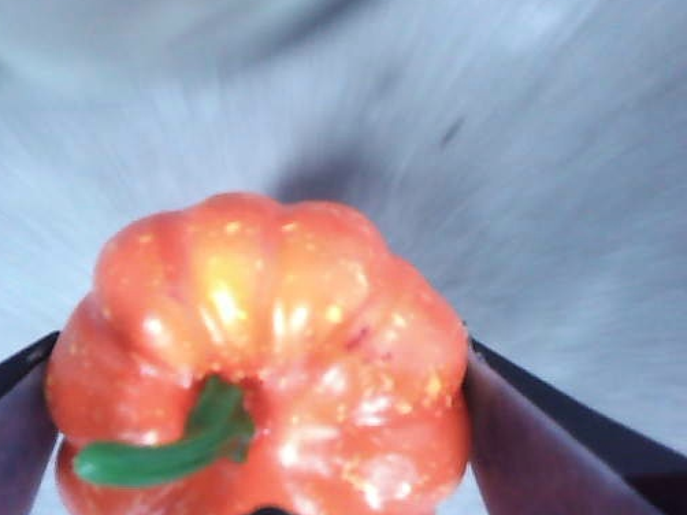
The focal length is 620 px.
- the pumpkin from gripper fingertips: 3.6 cm.
